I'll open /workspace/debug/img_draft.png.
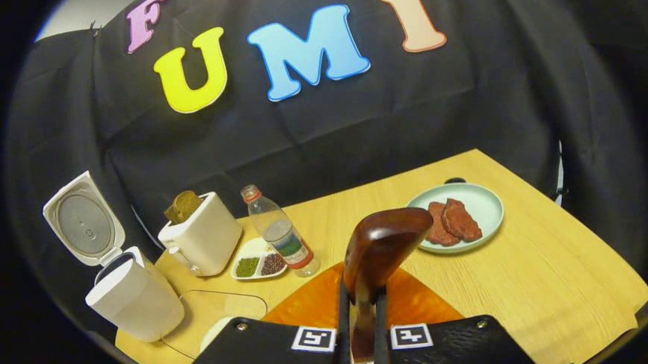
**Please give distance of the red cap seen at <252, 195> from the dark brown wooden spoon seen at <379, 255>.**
325 mm

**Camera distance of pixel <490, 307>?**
225 mm

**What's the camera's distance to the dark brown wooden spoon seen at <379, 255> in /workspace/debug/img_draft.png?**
86 mm

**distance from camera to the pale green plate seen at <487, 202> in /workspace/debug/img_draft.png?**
391 mm

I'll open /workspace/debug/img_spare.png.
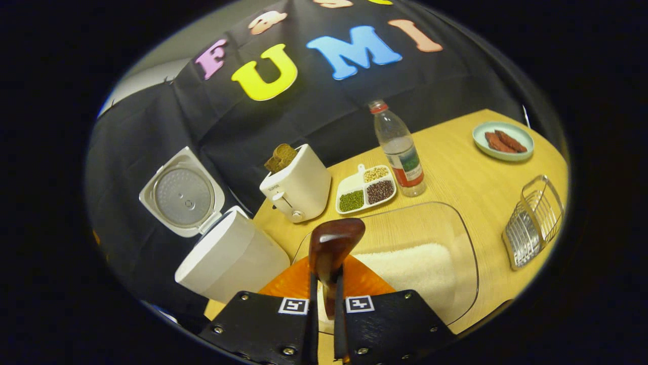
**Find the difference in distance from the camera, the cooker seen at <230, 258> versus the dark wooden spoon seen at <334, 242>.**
118 mm

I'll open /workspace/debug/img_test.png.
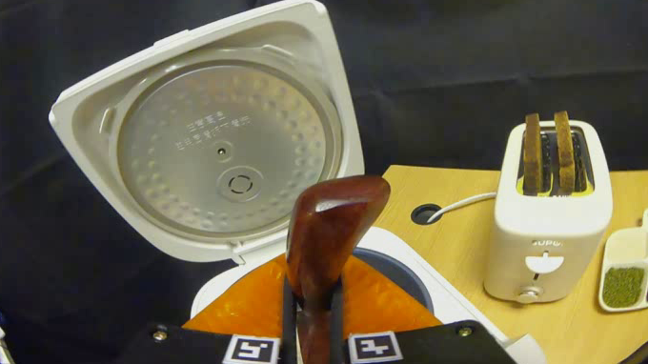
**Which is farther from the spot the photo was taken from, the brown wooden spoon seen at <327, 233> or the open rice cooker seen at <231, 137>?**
the open rice cooker

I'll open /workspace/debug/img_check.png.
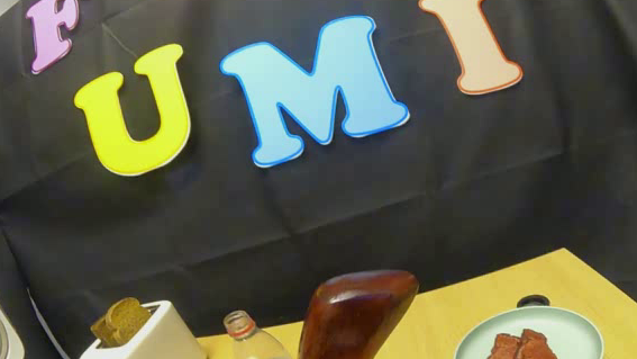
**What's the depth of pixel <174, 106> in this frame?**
794 mm

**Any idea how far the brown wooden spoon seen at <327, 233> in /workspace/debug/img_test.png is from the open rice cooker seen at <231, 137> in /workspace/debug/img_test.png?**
154 mm

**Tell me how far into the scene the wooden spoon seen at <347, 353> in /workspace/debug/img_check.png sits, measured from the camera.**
85 mm

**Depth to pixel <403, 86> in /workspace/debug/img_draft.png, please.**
665 mm

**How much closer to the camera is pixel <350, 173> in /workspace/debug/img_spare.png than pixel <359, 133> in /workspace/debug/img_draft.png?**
174 mm

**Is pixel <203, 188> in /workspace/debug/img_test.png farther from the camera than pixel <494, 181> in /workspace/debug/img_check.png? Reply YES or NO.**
NO

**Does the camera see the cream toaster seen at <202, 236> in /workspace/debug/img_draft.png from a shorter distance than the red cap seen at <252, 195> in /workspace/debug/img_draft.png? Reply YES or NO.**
NO

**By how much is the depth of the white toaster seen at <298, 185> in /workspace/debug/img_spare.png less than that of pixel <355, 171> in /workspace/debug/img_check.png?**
353 mm

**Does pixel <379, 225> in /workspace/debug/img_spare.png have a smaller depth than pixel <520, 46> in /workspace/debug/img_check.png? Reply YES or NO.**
YES

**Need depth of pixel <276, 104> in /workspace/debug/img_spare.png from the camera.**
662 mm

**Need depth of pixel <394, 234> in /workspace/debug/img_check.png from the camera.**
756 mm

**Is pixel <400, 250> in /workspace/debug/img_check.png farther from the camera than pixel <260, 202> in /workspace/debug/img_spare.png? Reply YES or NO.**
NO

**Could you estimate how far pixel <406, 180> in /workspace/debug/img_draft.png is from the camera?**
643 mm

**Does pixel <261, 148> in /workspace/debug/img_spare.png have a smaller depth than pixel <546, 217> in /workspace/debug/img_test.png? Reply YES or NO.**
NO

